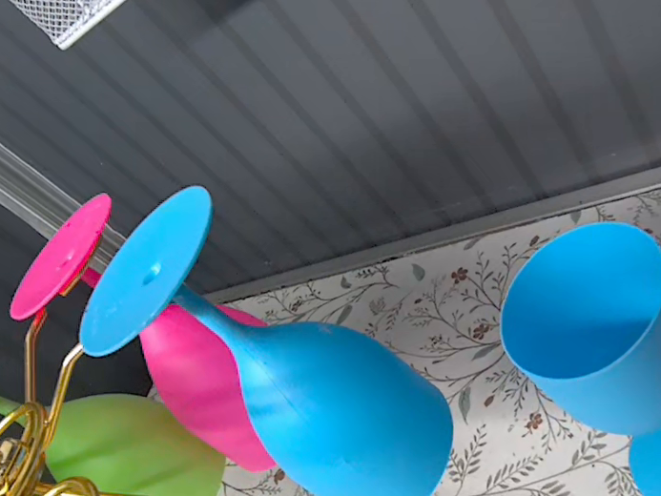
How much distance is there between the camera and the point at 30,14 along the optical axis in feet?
1.574

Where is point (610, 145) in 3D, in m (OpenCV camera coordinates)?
(0.248, -0.084, 0.550)

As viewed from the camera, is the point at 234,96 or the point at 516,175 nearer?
the point at 516,175

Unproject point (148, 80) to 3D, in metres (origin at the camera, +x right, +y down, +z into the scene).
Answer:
(-0.177, -0.153, 0.690)

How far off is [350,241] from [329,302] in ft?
0.296

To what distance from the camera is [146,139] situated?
0.767 metres

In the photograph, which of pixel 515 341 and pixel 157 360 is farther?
pixel 157 360

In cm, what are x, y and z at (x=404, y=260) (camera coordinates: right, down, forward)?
(8.3, 1.5, 68.7)

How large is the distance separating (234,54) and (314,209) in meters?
0.200

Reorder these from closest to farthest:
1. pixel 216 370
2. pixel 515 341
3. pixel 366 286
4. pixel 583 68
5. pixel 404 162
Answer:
pixel 515 341
pixel 216 370
pixel 583 68
pixel 404 162
pixel 366 286

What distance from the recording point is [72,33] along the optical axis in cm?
47.5

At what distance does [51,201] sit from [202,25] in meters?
0.413

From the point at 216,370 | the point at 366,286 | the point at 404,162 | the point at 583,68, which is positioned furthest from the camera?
the point at 366,286

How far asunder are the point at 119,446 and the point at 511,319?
0.261m

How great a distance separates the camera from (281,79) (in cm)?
62.5

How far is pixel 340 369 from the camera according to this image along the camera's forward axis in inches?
11.55

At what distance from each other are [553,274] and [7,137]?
0.742 metres

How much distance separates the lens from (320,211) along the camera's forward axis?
761 millimetres

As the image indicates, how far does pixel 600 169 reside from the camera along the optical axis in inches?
22.55

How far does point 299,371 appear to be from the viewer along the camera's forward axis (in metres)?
0.289

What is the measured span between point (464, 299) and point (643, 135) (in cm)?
20.4

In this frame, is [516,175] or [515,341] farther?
[516,175]

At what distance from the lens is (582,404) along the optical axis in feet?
0.923
